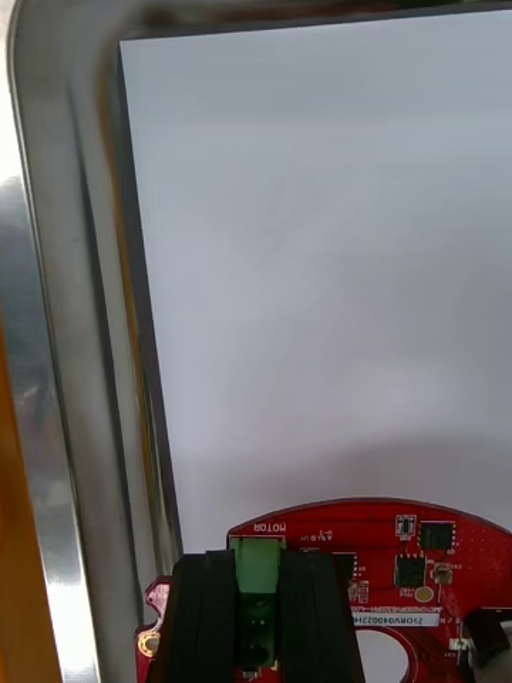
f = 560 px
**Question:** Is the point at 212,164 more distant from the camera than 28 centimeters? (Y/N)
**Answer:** N

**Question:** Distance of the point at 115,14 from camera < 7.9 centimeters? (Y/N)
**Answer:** N

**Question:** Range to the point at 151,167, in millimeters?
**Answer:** 134 millimeters

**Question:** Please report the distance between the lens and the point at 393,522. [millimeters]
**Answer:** 116 millimeters

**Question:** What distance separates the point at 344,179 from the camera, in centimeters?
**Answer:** 13.4 centimeters

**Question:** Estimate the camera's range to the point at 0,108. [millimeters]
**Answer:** 106 millimeters

